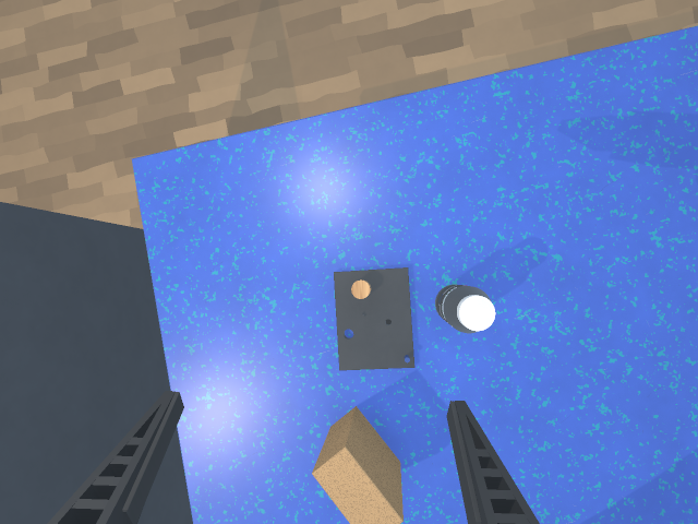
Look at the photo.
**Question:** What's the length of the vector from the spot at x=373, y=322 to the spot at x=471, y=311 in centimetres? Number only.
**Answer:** 15

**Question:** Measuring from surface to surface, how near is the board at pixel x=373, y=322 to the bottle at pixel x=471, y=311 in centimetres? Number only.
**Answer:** 3

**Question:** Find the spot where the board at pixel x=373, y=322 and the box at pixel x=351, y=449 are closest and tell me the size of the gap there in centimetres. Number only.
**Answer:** 4

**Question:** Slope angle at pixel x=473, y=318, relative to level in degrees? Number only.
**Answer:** 0

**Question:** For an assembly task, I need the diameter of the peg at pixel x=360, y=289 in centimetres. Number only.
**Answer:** 2

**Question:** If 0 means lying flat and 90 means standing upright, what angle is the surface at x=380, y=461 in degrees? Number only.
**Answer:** 90

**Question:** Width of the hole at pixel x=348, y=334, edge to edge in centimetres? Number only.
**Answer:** 1

